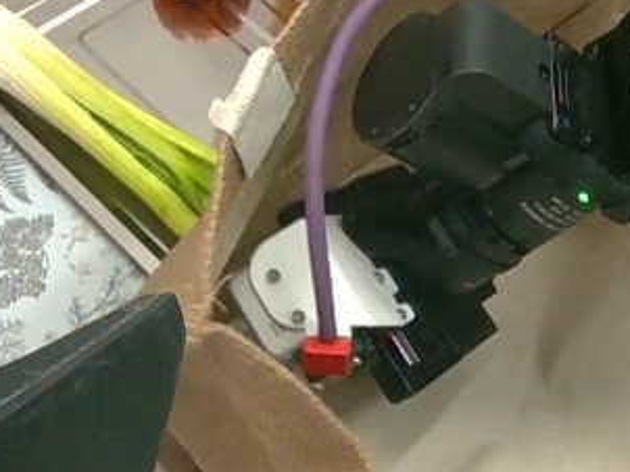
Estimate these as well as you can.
Is the surface at <606, 42> further back in the scene than the surface at <55, 145>?
A) Yes B) No
B)
Depth estimate for the surface at <51, 172>, please.
A) 574 millimeters B) 1149 millimeters C) 2301 millimeters D) 287 millimeters
A)
Measure the straight-line distance from the surface at <297, 308> to the surface at <55, 145>.
A) 315 millimeters B) 170 millimeters C) 581 millimeters
A)
How far from the camera would you say the surface at <297, 308> is?
A) 332 millimeters B) 196 millimeters
A)
Is the surface at <338, 364> less than 800 millimeters out from the lens?
A) No B) Yes
B)
How far is the surface at <51, 172> away from the surface at <338, 364>?
A) 328 millimeters B) 186 millimeters
A)
Need depth of the surface at <576, 280> from the camera.
A) 447 millimeters B) 244 millimeters
A)
Measure the surface at <576, 280> to the surface at <34, 408>, straight line.
A) 235 millimeters B) 390 millimeters
B)
